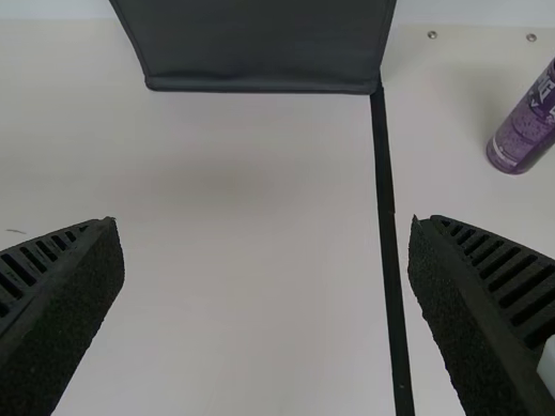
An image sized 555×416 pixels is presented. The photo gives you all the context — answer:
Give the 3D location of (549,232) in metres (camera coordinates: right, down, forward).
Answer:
(0.302, 0.027, 0.451)

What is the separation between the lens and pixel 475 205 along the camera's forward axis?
1.531 feet

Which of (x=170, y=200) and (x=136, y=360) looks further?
(x=170, y=200)

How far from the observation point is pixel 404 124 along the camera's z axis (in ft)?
1.687

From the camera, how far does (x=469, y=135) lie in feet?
1.657

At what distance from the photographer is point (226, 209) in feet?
1.557

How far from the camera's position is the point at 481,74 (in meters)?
0.544

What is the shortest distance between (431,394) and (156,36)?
0.470 meters

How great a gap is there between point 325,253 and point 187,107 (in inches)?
10.05

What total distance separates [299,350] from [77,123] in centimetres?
38.2

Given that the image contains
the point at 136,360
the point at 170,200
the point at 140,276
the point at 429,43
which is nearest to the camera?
the point at 136,360

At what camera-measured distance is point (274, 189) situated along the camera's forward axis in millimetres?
482

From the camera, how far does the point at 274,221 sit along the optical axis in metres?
0.466

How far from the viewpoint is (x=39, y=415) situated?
0.255 feet

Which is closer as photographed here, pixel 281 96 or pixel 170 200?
pixel 170 200

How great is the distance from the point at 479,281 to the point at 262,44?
1.457 feet

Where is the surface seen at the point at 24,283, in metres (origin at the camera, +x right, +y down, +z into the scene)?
(-0.051, 0.015, 0.086)

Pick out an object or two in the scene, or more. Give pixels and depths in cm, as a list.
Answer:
- purple can [548,113]: 38.3 cm
